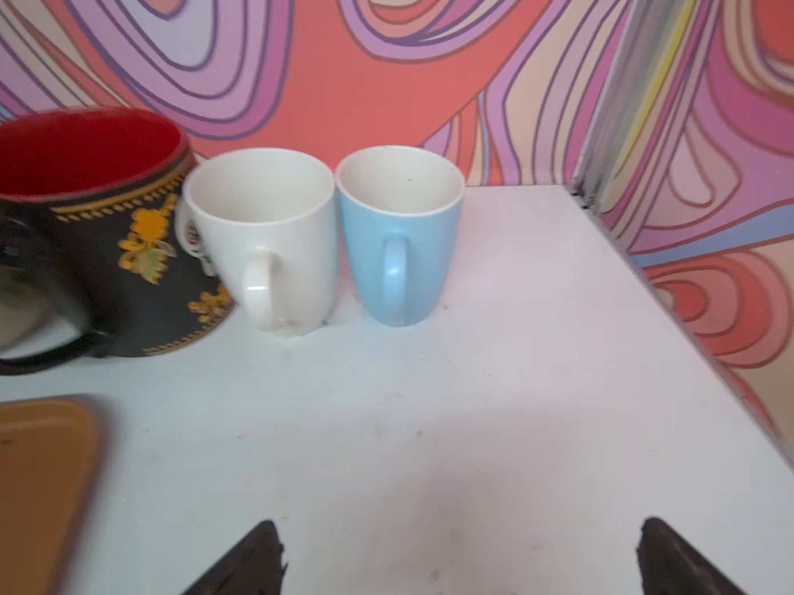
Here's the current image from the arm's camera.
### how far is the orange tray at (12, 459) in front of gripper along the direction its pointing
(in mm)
Around 92 mm.

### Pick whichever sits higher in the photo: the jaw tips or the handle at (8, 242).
The handle at (8, 242).

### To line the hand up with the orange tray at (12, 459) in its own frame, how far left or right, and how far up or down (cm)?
Left 23.3 cm, then down 6.6 cm.

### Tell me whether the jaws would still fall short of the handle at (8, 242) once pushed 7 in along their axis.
No.

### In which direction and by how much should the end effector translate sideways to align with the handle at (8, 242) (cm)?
Left 20.1 cm.

